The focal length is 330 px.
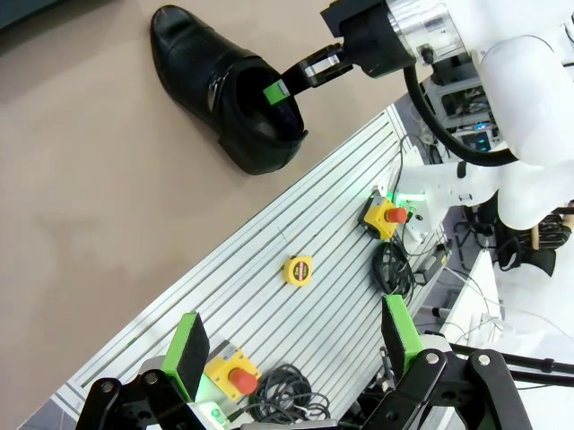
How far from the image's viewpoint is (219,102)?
0.34m

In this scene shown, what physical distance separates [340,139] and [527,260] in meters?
2.64

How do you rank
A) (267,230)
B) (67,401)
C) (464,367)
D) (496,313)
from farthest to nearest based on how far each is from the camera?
(496,313)
(267,230)
(67,401)
(464,367)

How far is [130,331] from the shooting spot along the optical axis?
469mm

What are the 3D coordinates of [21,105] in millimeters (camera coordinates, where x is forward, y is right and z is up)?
(264, -304, 131)

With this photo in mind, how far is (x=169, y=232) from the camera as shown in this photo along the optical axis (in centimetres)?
37.9

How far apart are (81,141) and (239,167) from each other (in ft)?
0.69

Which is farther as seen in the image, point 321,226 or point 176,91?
point 321,226

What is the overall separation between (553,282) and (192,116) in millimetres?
3028

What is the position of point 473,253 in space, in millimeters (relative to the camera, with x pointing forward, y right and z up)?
(2911, 1861, -327)

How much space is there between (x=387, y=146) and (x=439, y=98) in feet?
6.58

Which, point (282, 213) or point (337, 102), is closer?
point (337, 102)

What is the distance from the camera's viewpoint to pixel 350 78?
574 mm

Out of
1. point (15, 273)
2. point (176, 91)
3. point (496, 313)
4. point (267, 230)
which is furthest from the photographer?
point (496, 313)

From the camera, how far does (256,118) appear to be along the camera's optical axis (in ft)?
1.24

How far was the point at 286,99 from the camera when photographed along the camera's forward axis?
365 millimetres

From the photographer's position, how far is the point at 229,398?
1.768 ft

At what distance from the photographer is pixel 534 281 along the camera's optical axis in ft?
7.62

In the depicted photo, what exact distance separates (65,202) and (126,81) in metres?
0.16

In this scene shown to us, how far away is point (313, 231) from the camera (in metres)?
0.69

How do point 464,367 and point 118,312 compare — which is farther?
point 118,312

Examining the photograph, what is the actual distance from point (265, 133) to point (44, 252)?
28.6cm

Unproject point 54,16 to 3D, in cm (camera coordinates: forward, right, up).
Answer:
(27.2, -29.3, 25.6)
